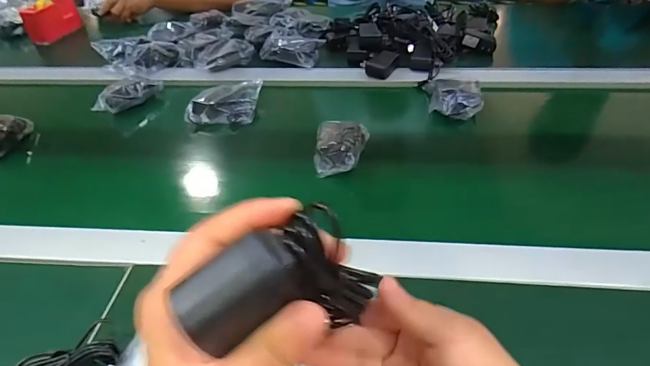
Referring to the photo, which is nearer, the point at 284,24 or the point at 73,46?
the point at 284,24

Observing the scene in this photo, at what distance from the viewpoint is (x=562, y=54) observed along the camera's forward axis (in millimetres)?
1046

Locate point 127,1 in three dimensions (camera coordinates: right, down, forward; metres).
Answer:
(-0.511, -0.470, 1.059)

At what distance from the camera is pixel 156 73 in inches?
34.20

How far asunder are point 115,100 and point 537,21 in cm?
106.7

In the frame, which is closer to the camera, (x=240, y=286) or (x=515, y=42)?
(x=240, y=286)

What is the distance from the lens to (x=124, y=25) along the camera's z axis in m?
1.18

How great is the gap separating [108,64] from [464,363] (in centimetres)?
91.8

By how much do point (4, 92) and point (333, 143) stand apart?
1.10 m

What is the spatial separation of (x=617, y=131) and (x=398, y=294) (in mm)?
1699

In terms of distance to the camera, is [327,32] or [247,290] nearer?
[247,290]

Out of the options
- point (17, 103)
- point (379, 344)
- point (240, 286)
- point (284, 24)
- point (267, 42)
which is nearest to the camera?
point (240, 286)

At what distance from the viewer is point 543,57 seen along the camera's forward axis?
1.09 metres

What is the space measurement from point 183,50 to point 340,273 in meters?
0.84

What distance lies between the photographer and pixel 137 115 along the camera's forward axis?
0.80 m

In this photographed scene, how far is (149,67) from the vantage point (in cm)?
84.9

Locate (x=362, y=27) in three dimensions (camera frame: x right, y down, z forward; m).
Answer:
(0.081, -0.334, 0.878)

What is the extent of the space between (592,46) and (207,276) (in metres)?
1.17

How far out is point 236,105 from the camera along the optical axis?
72.6cm

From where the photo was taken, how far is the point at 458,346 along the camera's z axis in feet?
0.70

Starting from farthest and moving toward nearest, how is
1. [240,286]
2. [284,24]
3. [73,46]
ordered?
[73,46], [284,24], [240,286]

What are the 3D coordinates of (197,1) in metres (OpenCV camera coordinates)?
(-0.348, -0.497, 1.120)

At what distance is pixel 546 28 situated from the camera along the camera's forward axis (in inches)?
42.71
